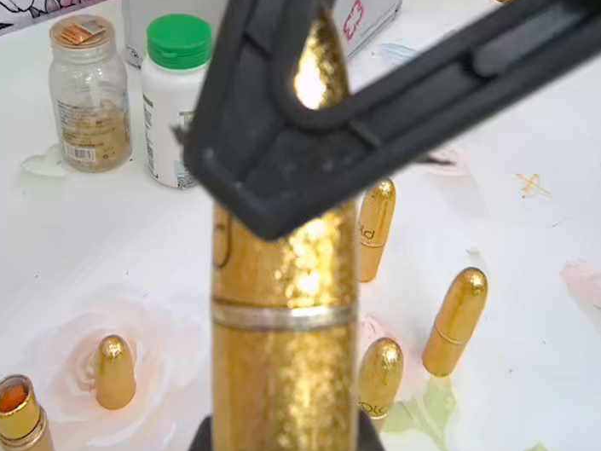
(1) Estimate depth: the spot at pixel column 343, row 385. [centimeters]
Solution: I'd say 7.5cm.
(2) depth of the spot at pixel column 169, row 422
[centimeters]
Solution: 31.0cm.
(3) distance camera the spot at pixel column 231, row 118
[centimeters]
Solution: About 6.3cm from the camera.
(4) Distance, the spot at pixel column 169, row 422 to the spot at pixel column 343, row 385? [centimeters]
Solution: Close to 25.7cm.
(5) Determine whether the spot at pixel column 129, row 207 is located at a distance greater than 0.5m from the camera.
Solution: No
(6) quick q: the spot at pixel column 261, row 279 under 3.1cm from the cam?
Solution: No
